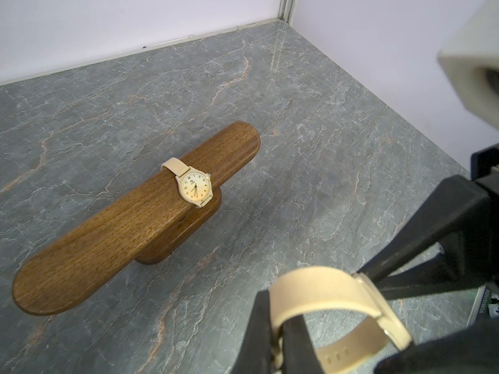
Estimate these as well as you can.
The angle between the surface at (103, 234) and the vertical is 76 degrees.
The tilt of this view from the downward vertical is 31 degrees.
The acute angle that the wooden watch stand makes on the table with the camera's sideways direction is 47 degrees.
